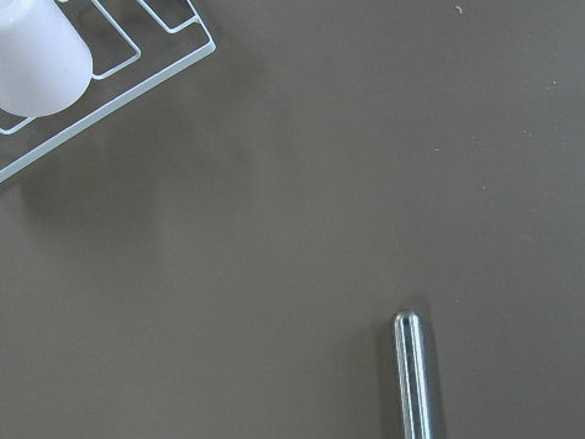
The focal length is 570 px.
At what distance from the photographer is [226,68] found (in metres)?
0.501

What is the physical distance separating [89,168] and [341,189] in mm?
213

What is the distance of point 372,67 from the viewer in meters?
0.489

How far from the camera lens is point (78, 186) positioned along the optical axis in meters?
0.498

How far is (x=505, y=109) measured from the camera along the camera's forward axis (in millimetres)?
473

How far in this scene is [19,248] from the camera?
0.495 meters

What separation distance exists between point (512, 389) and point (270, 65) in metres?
0.333

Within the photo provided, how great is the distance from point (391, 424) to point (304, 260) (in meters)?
0.148

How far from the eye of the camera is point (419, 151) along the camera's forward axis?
47.5 cm

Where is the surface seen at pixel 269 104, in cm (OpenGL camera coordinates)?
(-1.9, 9.7, -49.3)

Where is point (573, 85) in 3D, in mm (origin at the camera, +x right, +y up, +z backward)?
(235, 112, -470)

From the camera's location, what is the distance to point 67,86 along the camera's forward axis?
409mm

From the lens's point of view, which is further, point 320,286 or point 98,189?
point 98,189

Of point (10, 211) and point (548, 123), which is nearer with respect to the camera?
point (548, 123)

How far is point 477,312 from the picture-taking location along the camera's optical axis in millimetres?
451

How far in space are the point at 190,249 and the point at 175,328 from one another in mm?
65

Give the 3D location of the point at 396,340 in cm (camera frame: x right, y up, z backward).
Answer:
(8.1, -9.5, -43.9)

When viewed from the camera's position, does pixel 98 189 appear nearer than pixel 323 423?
No

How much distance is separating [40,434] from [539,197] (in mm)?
449

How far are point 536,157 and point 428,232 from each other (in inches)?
4.30

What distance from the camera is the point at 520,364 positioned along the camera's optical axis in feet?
1.448
